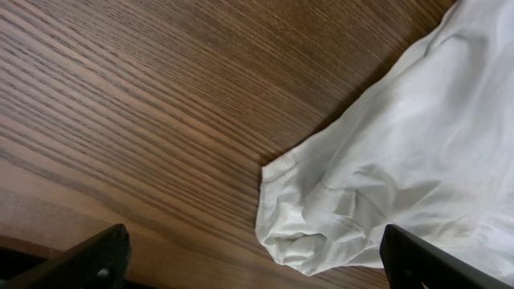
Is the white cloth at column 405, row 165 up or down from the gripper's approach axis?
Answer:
You'd move down.
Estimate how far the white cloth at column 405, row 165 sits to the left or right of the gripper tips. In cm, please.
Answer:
Probably 11.3 cm right.
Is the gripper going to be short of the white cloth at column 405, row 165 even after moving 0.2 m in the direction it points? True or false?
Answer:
false
